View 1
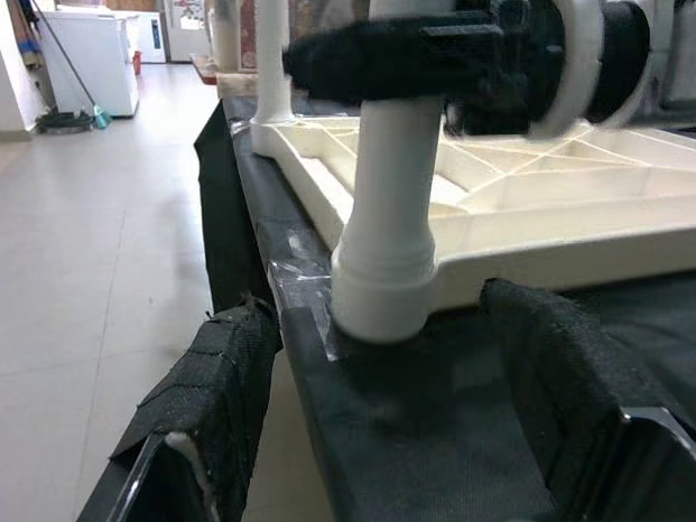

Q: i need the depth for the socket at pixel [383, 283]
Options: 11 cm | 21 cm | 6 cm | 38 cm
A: 21 cm
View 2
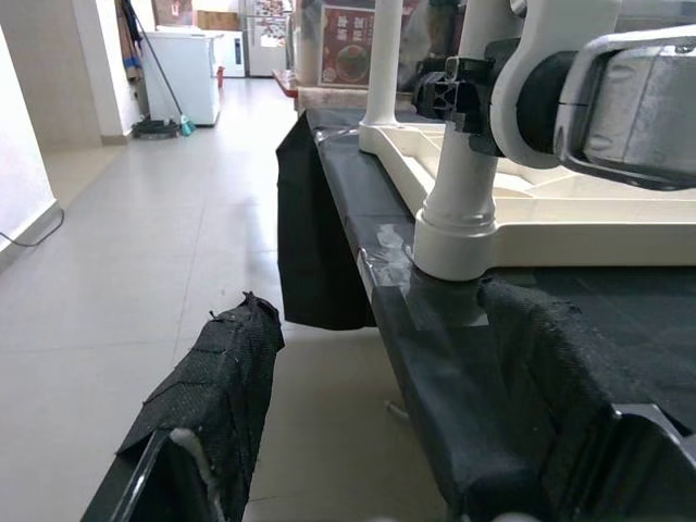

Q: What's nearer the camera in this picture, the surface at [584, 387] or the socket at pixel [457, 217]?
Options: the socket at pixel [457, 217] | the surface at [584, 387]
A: the surface at [584, 387]
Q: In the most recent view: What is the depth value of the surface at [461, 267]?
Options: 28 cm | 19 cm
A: 28 cm
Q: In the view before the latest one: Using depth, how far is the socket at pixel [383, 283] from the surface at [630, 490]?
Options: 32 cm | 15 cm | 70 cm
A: 15 cm
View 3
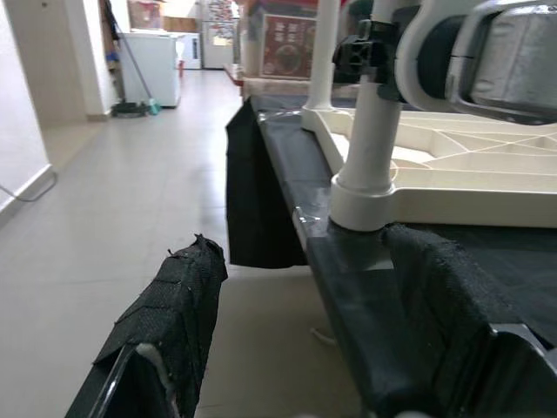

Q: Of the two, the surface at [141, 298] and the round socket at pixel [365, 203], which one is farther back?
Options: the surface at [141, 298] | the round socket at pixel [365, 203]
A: the round socket at pixel [365, 203]
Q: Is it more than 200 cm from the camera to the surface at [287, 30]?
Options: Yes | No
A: No
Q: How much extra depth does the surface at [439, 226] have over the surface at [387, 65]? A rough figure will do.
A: 6 cm
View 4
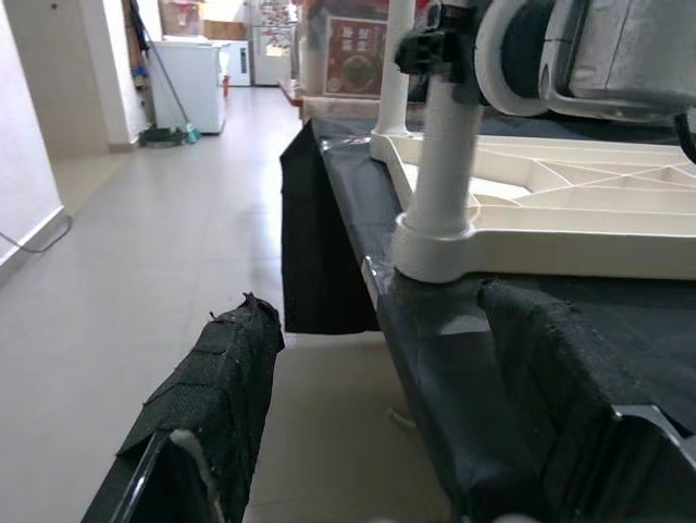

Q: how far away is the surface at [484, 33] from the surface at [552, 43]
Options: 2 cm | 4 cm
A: 4 cm
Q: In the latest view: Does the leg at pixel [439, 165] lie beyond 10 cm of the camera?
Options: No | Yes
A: Yes
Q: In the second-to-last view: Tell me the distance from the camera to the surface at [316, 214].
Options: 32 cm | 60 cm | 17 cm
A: 32 cm
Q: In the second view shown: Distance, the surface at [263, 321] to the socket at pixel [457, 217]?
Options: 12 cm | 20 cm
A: 20 cm
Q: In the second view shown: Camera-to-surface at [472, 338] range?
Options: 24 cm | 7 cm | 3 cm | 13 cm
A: 24 cm
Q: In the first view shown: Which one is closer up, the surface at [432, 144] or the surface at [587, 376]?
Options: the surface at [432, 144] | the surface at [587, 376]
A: the surface at [587, 376]
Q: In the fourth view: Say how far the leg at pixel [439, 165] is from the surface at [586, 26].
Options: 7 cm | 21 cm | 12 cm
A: 12 cm
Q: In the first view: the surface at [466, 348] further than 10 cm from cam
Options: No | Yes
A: Yes
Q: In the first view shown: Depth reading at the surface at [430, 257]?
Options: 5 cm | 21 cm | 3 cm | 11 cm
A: 21 cm
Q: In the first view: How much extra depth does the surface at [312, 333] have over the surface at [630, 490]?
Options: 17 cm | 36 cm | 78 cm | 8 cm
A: 17 cm
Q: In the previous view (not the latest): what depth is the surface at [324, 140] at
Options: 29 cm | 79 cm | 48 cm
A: 48 cm
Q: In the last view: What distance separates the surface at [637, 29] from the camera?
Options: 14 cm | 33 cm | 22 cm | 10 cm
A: 14 cm
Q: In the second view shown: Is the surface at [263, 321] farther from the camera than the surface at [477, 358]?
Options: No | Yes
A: No
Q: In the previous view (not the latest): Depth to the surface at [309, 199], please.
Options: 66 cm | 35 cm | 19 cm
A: 35 cm
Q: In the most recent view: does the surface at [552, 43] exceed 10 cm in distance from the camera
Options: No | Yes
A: Yes
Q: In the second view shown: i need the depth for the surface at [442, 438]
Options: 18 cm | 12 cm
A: 18 cm
